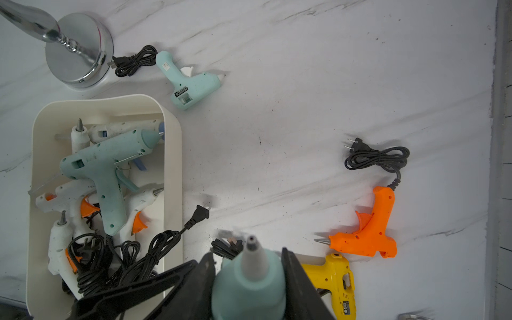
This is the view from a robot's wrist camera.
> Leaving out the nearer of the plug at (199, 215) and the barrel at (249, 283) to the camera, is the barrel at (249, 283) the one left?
no
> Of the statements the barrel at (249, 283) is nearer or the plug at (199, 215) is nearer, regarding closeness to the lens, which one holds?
the barrel is nearer
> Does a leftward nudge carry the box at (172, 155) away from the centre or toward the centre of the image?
away from the centre
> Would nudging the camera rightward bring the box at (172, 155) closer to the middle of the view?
no
